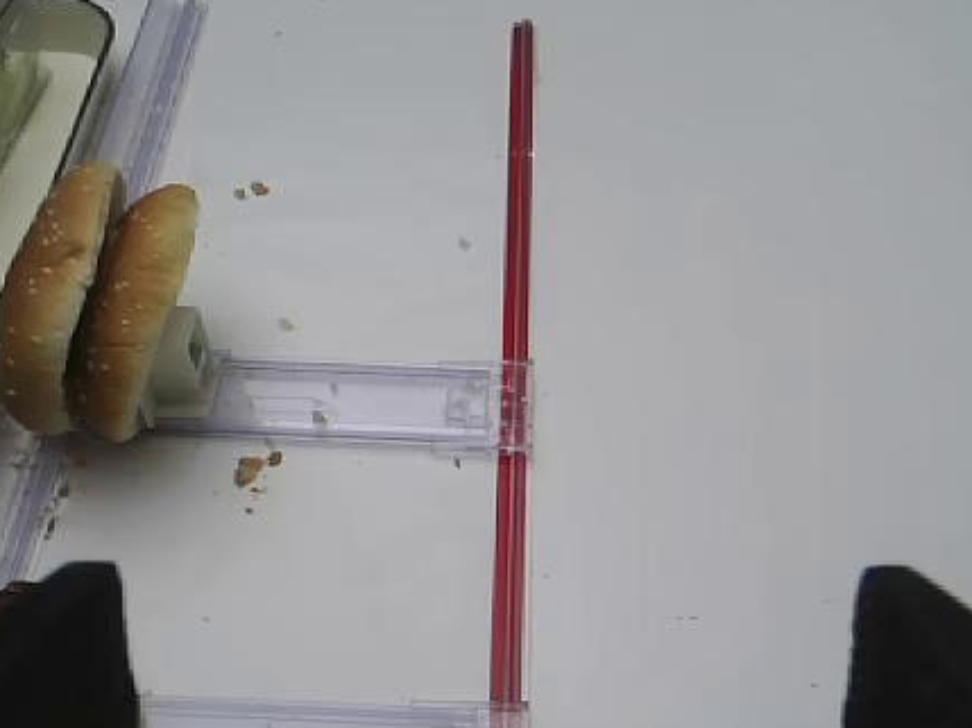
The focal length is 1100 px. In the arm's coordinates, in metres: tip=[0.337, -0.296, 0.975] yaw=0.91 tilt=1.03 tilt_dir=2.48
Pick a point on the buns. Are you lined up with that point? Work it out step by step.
Buns: at (96, 300)
Going straight down, the gripper lands: below the picture
Offset right in the picture ≈ -0.120 m
Offset up in the picture ≈ 0.170 m
Picture right, in the arm's axes = (cos(yaw), sin(yaw)) = (cos(0.91), sin(0.91)) = (0.614, 0.790)
Picture up, in the arm's axes = (-sin(yaw), cos(yaw)) = (-0.790, 0.614)
Move = offset right × picture right + offset up × picture up = -0.120 × (0.614, 0.790) + 0.170 × (-0.790, 0.614) = (-0.208, 0.010) m
New position = tip + move = (0.337, -0.296) + (-0.208, 0.010) = (0.129, -0.286) m
Length of the move = √((-0.208)² + 0.010²) = 0.208 m
Lined up (within 0.02 m)? 0.208 ≥ 0.02, so no
